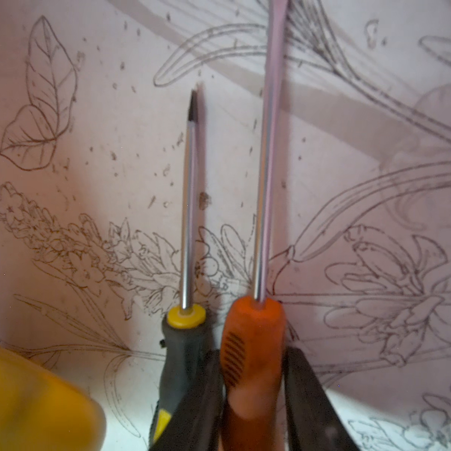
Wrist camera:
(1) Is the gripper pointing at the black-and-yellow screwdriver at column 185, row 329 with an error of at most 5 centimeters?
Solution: Yes
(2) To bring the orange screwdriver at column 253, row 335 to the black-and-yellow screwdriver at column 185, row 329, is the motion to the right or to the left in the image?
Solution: Left
